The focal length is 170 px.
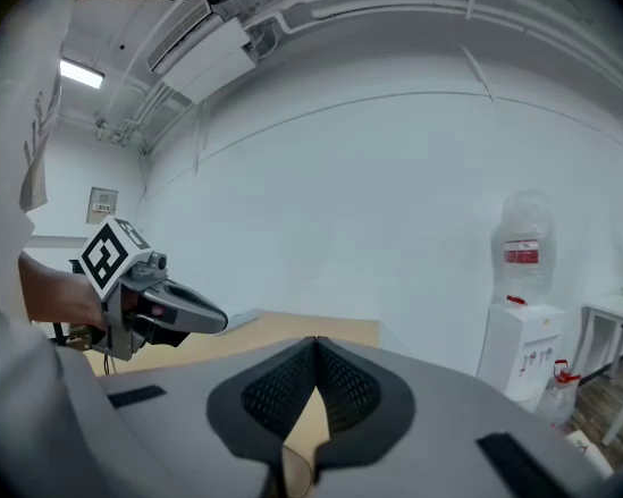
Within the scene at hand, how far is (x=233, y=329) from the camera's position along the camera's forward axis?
0.796 m

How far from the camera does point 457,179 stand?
2.350ft

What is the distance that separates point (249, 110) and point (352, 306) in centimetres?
189.4

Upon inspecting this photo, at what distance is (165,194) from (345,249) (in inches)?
96.86

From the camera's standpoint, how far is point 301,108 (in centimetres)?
111.7

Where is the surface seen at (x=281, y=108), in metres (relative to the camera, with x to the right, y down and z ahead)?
(-0.255, -1.159, 1.190)

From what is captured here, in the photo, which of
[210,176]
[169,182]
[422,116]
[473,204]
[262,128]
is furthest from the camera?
[169,182]

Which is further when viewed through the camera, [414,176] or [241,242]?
[241,242]

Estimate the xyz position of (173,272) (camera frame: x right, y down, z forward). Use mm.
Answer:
(-1603, 263, 1690)

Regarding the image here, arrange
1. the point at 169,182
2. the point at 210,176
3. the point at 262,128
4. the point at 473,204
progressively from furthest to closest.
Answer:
1. the point at 169,182
2. the point at 210,176
3. the point at 262,128
4. the point at 473,204

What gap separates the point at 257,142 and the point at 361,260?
1.230m

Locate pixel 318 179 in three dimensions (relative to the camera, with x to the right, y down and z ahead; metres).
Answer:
(0.040, -0.433, 1.032)

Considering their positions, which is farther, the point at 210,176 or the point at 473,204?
the point at 210,176

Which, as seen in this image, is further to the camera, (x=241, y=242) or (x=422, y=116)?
(x=241, y=242)

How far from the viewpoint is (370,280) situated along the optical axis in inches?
34.87

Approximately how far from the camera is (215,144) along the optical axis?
1.502 meters

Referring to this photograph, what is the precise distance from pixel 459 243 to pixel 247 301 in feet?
4.558

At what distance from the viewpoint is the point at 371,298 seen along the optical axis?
87.8 cm

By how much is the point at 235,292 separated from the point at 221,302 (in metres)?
0.204

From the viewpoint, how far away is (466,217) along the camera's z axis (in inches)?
27.43

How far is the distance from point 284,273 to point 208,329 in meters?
0.919

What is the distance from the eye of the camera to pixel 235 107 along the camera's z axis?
1.447 metres

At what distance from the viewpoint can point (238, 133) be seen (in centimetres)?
136.5
